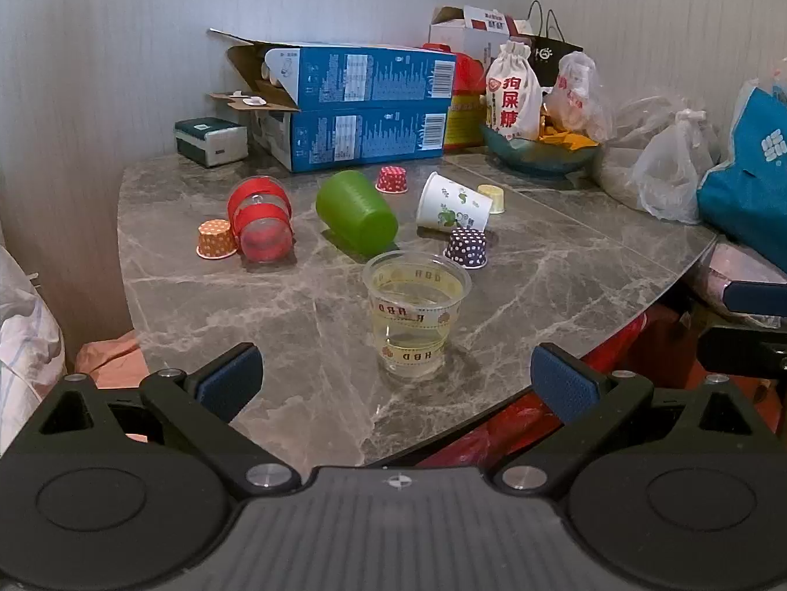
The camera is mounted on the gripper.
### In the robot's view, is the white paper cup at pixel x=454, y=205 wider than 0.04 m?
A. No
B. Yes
B

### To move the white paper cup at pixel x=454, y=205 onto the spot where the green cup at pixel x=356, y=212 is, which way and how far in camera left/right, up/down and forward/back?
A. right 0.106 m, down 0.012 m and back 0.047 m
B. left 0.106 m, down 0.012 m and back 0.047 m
B

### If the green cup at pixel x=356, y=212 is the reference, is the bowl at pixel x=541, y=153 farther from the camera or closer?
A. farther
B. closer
A

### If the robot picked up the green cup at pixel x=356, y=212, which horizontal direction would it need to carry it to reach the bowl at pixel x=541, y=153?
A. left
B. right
B

